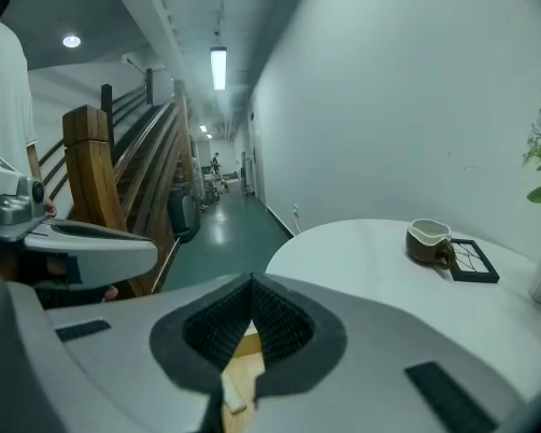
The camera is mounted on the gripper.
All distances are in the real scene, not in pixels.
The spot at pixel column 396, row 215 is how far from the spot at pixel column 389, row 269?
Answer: 42.4 cm.
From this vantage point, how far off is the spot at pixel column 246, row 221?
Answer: 249.9 cm.
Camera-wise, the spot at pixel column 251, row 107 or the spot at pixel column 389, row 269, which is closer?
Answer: The spot at pixel column 389, row 269.
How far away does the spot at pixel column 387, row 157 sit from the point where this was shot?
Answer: 57.3 cm.
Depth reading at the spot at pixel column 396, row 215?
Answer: 59.5 cm.
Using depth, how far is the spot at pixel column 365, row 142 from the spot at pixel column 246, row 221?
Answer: 204.8 cm.
